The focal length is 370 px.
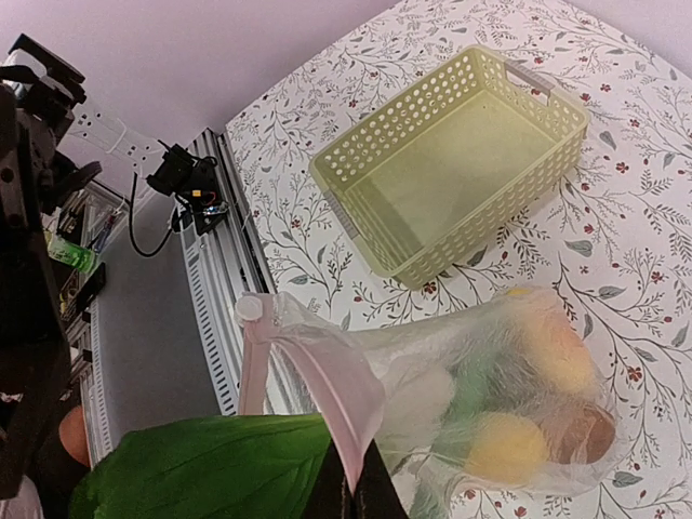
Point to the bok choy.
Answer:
[205,467]

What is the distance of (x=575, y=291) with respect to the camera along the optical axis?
0.337 m

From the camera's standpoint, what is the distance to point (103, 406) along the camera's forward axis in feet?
2.024

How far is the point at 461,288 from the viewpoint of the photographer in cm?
40.0

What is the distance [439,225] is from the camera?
438mm

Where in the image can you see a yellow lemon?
[506,446]

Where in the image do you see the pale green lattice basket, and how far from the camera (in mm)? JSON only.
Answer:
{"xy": [460, 162], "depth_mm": 458}

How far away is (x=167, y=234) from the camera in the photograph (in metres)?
0.707

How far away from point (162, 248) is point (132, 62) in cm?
40.7

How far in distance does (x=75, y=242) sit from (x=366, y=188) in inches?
42.80

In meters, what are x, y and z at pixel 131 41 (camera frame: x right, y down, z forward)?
(-0.442, -0.441, 0.575)

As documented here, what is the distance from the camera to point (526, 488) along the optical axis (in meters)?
0.275

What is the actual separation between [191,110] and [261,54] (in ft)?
0.677

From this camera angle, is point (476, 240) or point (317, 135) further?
point (317, 135)

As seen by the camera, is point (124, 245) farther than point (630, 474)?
Yes

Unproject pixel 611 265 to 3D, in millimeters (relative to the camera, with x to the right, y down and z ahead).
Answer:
(284, 9, 327)

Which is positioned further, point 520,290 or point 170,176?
point 170,176

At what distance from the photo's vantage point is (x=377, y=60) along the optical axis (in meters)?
0.626

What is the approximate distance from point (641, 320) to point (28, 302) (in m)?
0.472

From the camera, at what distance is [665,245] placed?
30.1cm

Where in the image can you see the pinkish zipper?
(319, 373)
